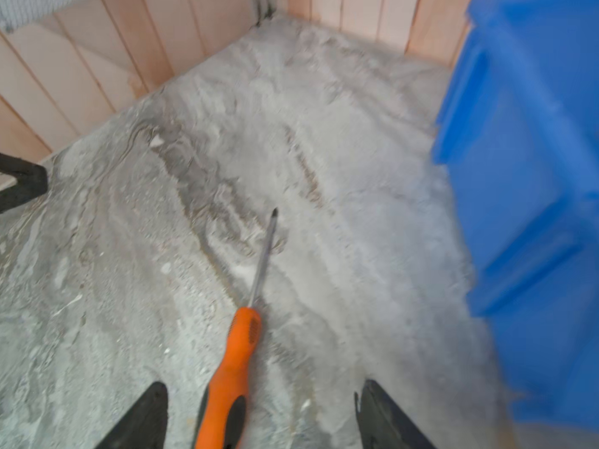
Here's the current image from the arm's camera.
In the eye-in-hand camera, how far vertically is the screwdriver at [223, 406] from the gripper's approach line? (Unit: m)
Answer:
0.068 m down
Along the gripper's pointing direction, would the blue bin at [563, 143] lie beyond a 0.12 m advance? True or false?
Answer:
false
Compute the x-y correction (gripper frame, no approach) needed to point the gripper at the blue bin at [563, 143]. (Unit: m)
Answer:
0.135 m right, 0.064 m up
